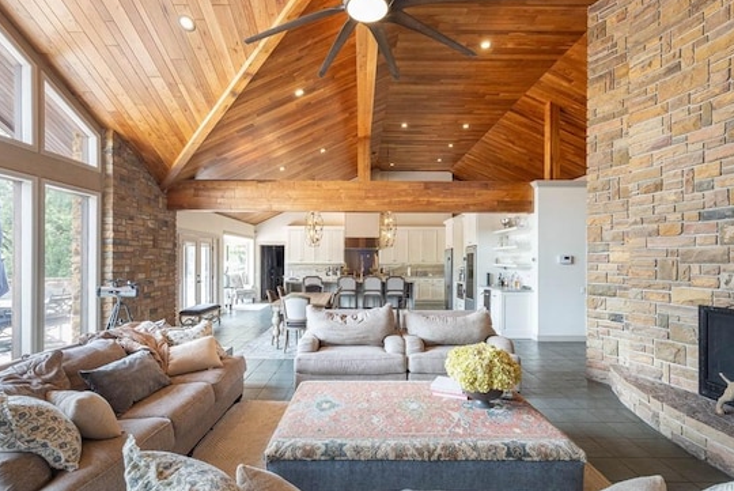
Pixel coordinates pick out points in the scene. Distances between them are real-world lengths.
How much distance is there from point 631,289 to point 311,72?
4.41m

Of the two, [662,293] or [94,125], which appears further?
[94,125]

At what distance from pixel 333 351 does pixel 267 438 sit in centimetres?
110

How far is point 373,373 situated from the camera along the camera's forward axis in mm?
3675

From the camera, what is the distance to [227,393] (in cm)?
331

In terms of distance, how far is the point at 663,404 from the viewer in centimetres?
298

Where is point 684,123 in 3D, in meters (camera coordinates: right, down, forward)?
(2.59, -0.99, 3.24)

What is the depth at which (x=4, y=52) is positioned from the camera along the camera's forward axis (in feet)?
11.8

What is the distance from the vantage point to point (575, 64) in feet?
17.5

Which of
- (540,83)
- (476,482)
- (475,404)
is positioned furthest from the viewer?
(540,83)

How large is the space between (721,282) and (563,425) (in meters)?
1.62

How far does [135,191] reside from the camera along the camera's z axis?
5578 millimetres

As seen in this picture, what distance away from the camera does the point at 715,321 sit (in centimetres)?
292

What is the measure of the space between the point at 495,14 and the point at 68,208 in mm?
5302

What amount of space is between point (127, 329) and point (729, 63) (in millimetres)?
5093

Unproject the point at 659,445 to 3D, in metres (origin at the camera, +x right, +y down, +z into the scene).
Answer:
(2.20, 1.51, 2.89)

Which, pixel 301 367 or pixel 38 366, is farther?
pixel 301 367

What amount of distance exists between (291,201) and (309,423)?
4813 mm

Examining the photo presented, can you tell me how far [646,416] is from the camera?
10.8 feet

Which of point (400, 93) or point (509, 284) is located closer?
point (400, 93)

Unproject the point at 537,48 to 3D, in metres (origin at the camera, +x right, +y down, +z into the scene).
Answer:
(2.20, -2.53, 5.13)

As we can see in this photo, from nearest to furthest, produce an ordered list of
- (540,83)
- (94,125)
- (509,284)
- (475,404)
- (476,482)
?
(476,482) < (475,404) < (94,125) < (540,83) < (509,284)

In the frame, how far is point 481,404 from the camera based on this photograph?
7.94ft
